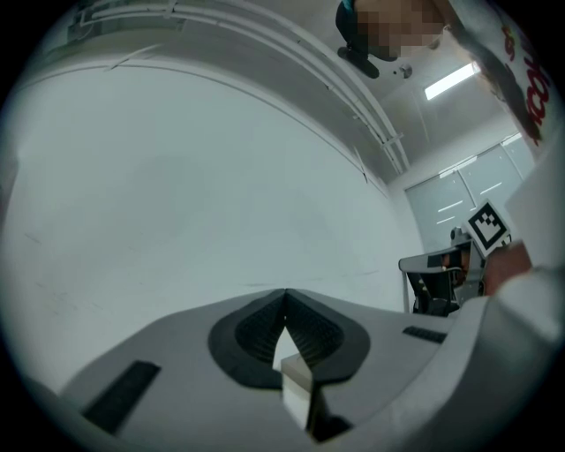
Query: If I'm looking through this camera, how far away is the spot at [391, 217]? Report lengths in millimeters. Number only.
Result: 1463
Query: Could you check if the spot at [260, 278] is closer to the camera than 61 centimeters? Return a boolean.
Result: true
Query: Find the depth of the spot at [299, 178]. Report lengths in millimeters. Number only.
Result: 556
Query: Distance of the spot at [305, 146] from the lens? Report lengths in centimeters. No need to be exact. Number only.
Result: 69
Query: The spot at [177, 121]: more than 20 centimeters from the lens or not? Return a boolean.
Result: true
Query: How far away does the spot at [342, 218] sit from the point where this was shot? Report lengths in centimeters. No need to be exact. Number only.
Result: 66
